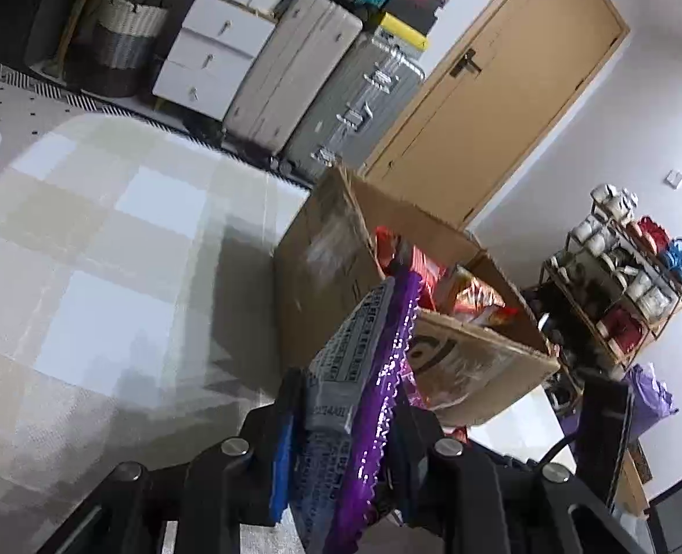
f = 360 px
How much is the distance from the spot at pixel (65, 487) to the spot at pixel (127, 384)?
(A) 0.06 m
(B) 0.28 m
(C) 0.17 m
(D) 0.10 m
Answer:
(A)
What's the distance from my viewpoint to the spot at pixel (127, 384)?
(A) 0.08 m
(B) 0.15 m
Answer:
(B)
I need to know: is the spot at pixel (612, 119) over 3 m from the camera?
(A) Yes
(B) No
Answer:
(B)
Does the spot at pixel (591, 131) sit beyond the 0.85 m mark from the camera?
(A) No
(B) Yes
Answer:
(B)
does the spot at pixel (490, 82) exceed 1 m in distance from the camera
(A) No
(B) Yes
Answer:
(B)
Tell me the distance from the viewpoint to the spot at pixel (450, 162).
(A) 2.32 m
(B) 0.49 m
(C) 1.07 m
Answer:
(A)
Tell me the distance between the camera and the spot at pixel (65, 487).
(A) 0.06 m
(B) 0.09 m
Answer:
(B)
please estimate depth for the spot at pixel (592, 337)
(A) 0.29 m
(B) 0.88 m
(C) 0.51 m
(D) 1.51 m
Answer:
(D)
